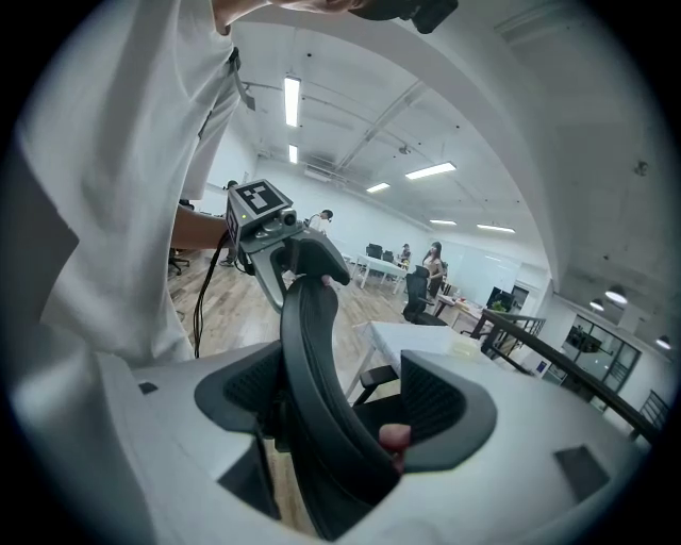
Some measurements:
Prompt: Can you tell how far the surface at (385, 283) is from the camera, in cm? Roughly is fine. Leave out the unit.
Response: 507

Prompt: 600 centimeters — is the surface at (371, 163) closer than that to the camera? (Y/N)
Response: Y

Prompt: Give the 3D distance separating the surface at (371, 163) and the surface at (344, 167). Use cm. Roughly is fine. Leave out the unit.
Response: 95

